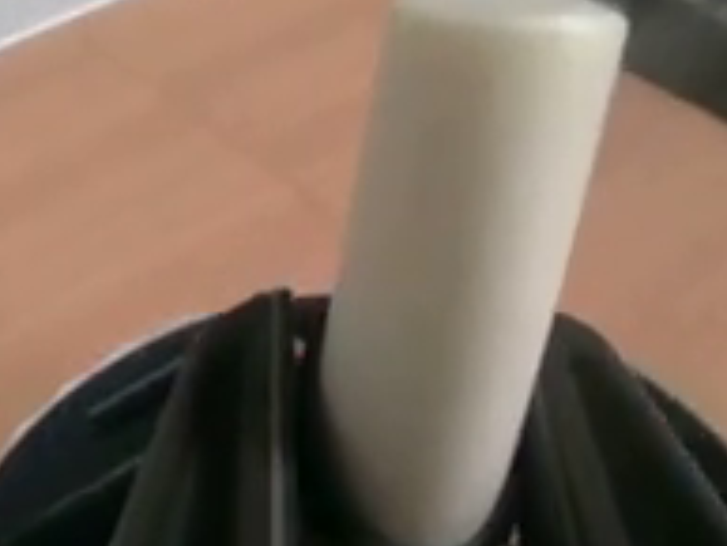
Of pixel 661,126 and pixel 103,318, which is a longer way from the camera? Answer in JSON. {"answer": "pixel 661,126"}
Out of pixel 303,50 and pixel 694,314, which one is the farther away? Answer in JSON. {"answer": "pixel 303,50"}
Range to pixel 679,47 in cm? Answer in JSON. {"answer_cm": 68.1}
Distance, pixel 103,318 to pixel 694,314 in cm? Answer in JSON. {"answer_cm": 24.9}
